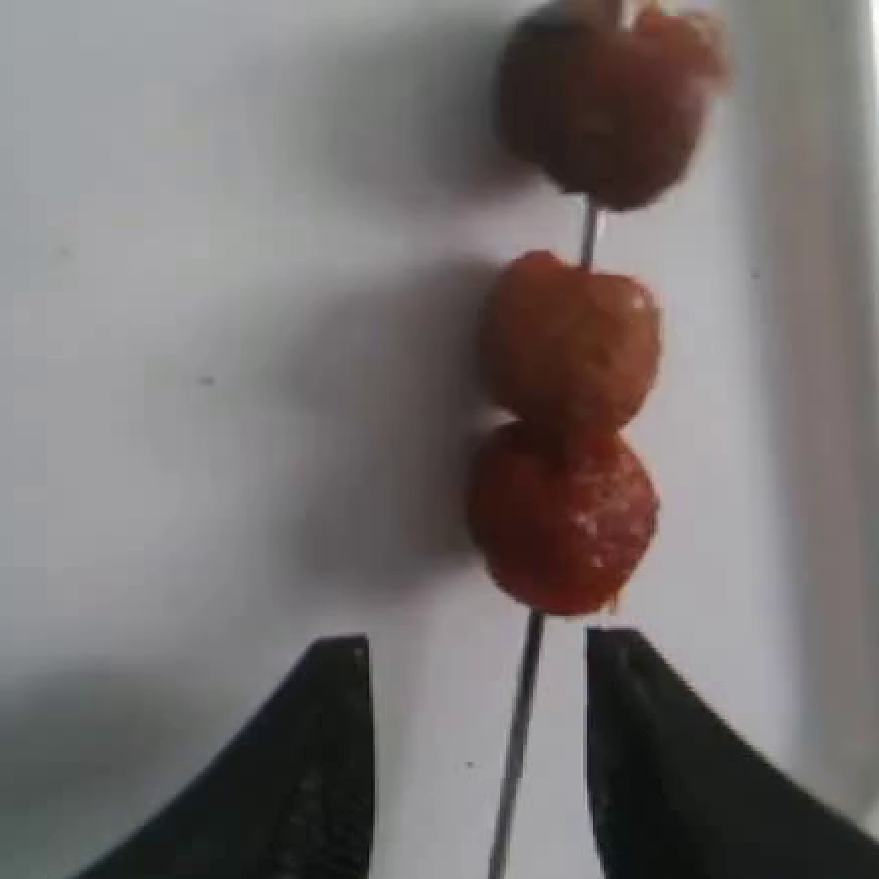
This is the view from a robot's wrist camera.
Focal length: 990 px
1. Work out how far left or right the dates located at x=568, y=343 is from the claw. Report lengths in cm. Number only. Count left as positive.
-1.1
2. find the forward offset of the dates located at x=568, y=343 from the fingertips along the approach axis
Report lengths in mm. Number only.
16
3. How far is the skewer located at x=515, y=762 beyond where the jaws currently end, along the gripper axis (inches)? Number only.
1.0
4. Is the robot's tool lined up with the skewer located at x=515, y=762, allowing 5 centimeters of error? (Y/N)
Y.
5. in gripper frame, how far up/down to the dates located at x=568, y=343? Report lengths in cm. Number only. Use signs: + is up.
4.1
